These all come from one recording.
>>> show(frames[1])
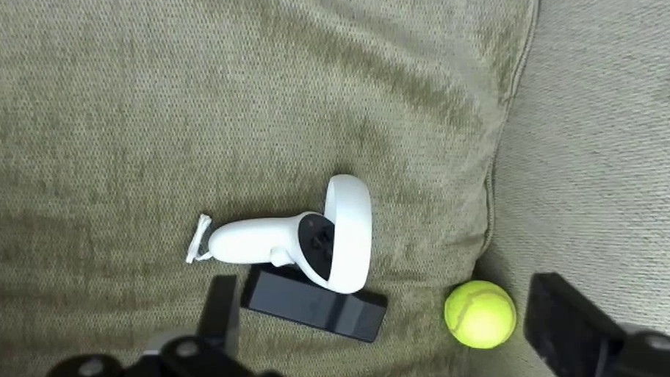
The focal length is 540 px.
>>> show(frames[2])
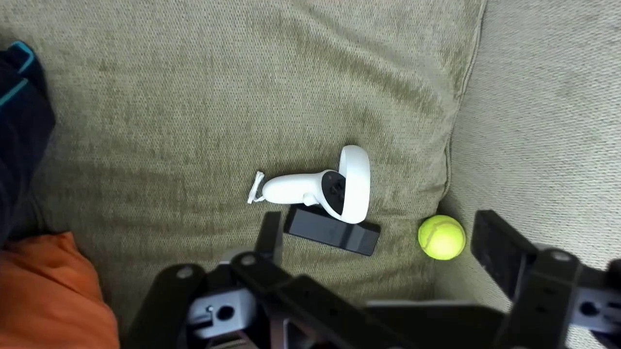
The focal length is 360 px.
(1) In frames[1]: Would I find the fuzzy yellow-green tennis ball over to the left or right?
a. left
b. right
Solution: b
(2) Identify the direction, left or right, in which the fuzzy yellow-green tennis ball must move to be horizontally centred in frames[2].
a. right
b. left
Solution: b
